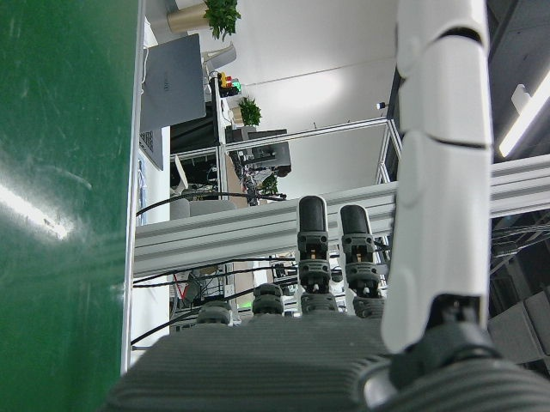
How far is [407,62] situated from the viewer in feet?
0.299

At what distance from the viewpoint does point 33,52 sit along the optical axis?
24.5 cm

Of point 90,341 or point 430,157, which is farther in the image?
point 90,341

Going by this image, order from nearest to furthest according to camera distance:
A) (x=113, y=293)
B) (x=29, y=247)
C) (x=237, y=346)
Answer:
(x=237, y=346) → (x=29, y=247) → (x=113, y=293)

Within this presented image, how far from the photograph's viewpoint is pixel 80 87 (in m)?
0.302

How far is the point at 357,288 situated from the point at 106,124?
25.6cm

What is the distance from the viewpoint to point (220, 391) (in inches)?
3.06

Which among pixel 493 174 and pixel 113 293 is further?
pixel 493 174

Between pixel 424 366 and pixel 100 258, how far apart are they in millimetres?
274

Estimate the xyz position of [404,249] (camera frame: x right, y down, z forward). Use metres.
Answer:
(0.027, 0.009, 0.084)

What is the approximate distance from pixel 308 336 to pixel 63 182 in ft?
0.741

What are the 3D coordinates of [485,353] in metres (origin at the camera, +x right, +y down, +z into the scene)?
(0.037, 0.026, 0.071)

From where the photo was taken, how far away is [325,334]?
0.315 feet

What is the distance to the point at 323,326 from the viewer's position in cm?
10.0

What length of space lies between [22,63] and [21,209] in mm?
89

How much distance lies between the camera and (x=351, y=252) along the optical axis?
25.9 centimetres

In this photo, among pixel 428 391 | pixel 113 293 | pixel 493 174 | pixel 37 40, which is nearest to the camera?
pixel 428 391

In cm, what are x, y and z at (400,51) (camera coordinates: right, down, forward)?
(3.0, -3.8, 9.5)

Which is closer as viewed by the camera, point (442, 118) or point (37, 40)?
point (442, 118)

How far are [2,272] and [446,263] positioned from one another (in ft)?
0.667

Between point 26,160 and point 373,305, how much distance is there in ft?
0.689

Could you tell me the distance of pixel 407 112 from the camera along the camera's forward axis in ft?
0.295

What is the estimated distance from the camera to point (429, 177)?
0.269 feet
